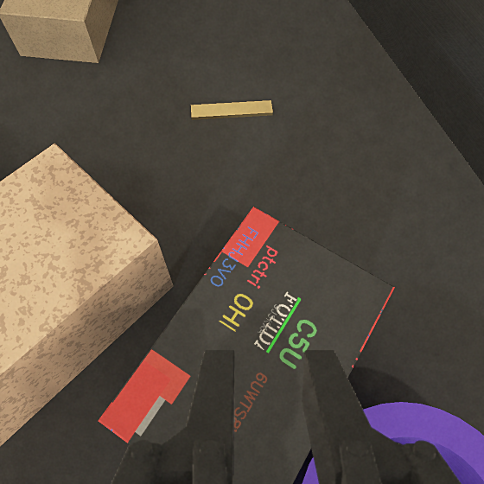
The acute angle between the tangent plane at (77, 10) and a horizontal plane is 0°.
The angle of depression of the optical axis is 65°.
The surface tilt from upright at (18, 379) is 0°.
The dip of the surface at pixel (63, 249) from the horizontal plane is 0°.
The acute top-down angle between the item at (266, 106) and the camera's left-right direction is 5°.
